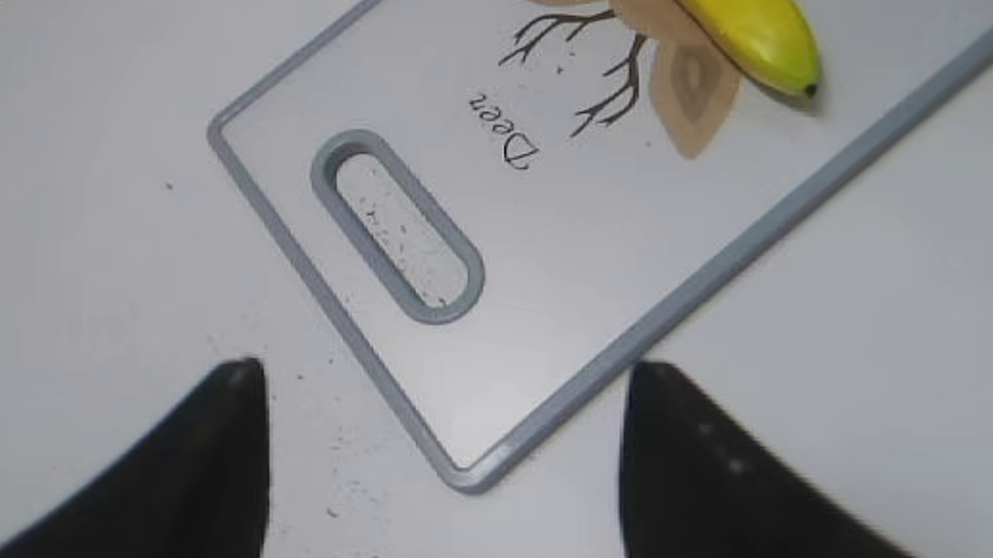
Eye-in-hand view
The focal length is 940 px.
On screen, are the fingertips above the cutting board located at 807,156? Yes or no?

No.

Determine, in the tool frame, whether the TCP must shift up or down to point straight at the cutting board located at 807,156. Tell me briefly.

It's down.

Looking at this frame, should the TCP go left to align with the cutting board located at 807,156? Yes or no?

no

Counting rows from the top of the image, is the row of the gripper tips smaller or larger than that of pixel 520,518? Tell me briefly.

The row number is smaller for the gripper tips.

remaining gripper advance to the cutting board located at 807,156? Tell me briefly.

The cutting board located at 807,156 is 25.0 cm ahead.

